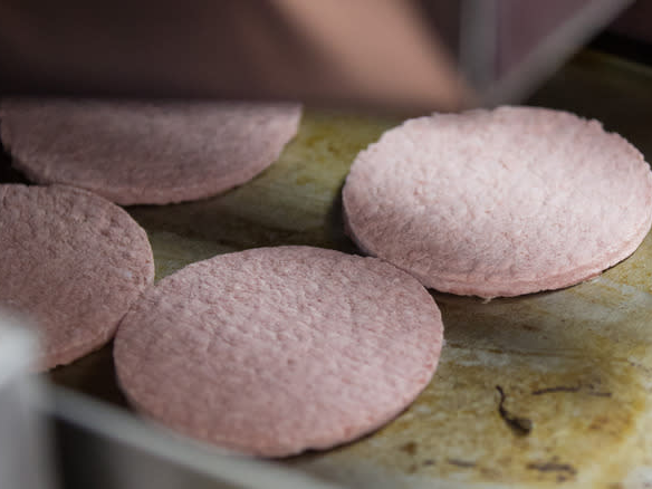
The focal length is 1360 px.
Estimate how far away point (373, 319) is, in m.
0.459
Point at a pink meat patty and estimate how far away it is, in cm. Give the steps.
Pixel: (279, 347)
Endpoints: (114, 358), (442, 336)
Apparent size = √((442 - 114)² + (358 - 336)²) = 329 px
Actual size ≈ 10.8 cm
Depth = focal length × actual size / apparent size = 1360 × 10.8 / 329 = 44.6 cm
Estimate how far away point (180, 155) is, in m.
0.548
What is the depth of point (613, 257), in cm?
48.6
